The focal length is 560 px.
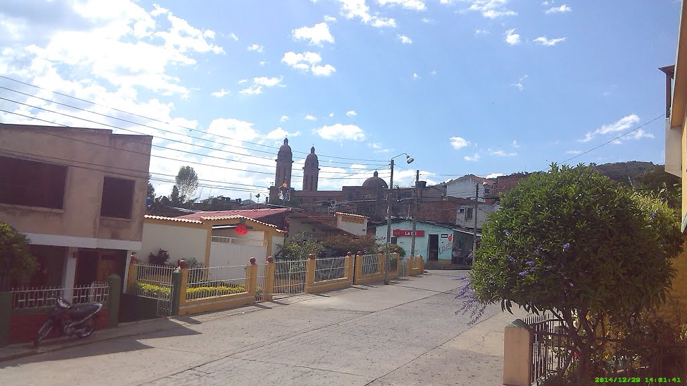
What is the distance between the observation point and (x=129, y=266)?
17.5 meters

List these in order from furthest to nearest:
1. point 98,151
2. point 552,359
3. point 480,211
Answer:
point 480,211
point 98,151
point 552,359

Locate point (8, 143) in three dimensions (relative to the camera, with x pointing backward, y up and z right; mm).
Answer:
(-15906, 1406, -9553)

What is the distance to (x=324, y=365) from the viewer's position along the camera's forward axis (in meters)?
9.60

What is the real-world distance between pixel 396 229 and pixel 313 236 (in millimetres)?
17031

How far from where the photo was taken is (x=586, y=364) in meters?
7.36

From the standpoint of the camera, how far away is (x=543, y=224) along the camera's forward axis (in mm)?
7062

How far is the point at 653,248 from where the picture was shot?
6930mm

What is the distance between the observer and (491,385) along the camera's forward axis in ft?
28.1

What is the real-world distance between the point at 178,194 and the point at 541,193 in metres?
61.2

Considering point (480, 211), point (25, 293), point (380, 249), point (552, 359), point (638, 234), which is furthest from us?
point (480, 211)

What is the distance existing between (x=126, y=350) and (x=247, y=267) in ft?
23.6

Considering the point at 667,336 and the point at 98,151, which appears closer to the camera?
the point at 667,336

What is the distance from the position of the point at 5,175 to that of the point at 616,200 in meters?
15.8

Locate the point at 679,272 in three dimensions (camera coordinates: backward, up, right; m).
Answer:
(-8.96, -1.28, 5.39)

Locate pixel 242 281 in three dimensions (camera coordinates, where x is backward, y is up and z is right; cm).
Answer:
(-1788, -285, -323)

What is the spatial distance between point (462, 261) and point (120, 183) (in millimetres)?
32415

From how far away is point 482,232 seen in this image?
800 cm

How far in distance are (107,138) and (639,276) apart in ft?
53.2

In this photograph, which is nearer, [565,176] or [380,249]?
[565,176]

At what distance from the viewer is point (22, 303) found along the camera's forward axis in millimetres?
11641

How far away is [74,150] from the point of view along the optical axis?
56.3ft

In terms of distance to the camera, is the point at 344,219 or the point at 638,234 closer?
the point at 638,234
